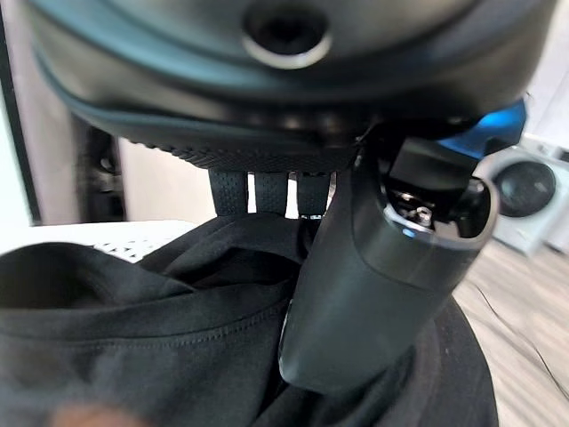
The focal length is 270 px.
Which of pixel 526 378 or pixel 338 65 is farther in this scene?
pixel 526 378

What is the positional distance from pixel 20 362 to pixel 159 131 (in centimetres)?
14.8

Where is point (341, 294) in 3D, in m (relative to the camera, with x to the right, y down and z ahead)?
(0.013, 0.020, 0.077)

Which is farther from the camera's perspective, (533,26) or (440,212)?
(440,212)

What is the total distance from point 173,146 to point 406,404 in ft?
0.42

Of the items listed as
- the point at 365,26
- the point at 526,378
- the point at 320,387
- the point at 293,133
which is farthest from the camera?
the point at 526,378

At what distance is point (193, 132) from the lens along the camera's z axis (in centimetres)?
6.2

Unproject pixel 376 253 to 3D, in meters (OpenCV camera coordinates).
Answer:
(0.019, 0.007, 0.064)

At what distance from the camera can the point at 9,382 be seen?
0.408 ft

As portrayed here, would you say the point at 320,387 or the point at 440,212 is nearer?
the point at 440,212

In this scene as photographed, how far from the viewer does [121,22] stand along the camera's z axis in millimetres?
41

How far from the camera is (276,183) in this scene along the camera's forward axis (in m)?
0.12

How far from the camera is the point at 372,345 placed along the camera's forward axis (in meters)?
0.09

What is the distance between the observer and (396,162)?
0.06 m

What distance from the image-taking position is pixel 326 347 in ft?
0.30

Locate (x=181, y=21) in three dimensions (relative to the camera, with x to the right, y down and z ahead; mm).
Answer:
(-17, -30, 40)

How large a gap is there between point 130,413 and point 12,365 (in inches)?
2.56

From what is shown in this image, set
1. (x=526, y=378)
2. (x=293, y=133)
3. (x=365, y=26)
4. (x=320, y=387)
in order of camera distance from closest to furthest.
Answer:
1. (x=365, y=26)
2. (x=293, y=133)
3. (x=320, y=387)
4. (x=526, y=378)

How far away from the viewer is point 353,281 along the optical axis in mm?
72

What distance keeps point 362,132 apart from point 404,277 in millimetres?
36

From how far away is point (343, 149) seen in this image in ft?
0.25

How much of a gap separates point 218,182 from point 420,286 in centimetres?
8.8

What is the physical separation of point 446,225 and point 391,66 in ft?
0.12
